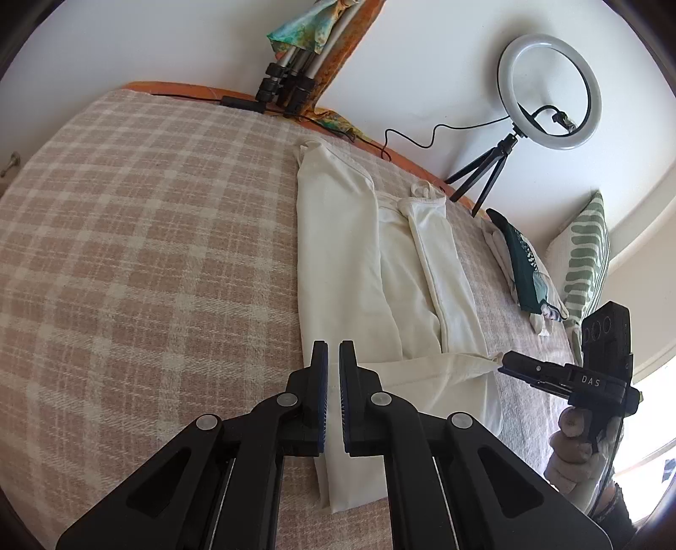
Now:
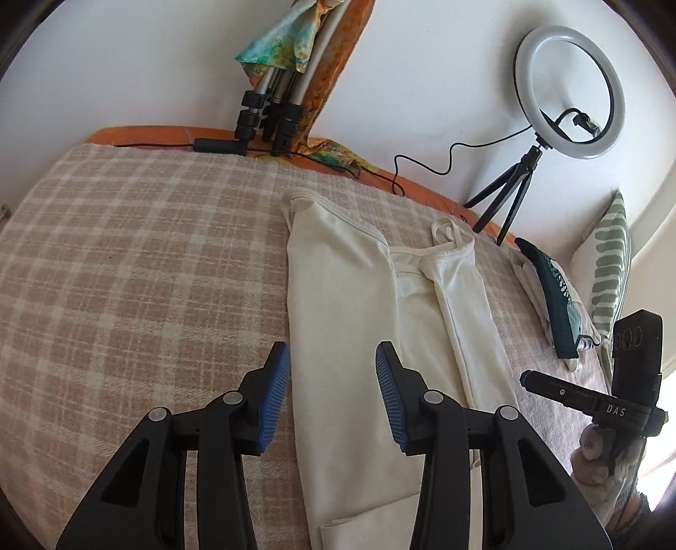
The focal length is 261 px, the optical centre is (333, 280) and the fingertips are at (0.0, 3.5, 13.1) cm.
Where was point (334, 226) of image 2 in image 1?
[334, 162]
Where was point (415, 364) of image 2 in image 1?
[392, 270]
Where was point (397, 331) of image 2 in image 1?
[377, 244]
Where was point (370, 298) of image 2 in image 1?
[358, 215]
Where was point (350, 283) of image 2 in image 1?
[343, 201]
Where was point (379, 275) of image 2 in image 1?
[365, 200]
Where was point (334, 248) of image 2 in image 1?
[333, 178]
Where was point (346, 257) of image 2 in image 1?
[342, 184]
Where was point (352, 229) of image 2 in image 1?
[347, 167]
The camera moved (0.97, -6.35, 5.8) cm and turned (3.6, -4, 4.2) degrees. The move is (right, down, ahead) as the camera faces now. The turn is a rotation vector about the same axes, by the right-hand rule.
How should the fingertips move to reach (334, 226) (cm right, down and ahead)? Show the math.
Match in image 1: (334, 162)
Lens distortion: too large to triangulate
Depth ≈ 19.4 cm
Right of the camera = (x - centre x) · depth / focal length = (334 - 333) · 19.4 / 261 = 0.1 cm
Down from the camera = (y - centre y) · depth / focal length = (226 - 280) · 19.4 / 261 = -4.0 cm
Offset = (right, down, depth) - fingertips = (0.1, -4.0, 19.4) - (0.0, 3.5, 13.1) = (0.1, -7.5, 6.3) cm
Is that point where the fingertips would close? no
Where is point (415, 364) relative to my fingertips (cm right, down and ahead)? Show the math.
Match in image 1: (392, 270)
Lens distortion: too large to triangulate
Depth ≈ 17.8 cm
Right of the camera ≈ 6.0 cm
Down from the camera ≈ 6.2 cm
Offset = (right, down, depth) - fingertips = (6.0, 6.2, 17.8) - (0.0, 3.5, 13.1) = (6.0, 2.7, 4.7) cm
Is that point where the fingertips would close? no
